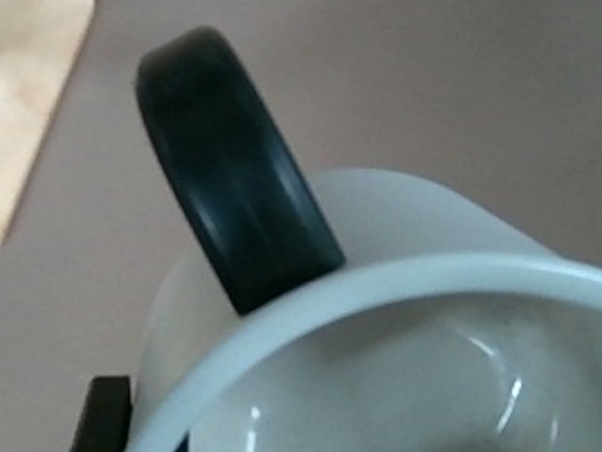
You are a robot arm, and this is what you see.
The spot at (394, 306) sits 19.6 centimetres from the camera.
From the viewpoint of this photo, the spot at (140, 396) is 14.5 centimetres away.
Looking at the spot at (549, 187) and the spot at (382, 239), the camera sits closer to the spot at (382, 239).
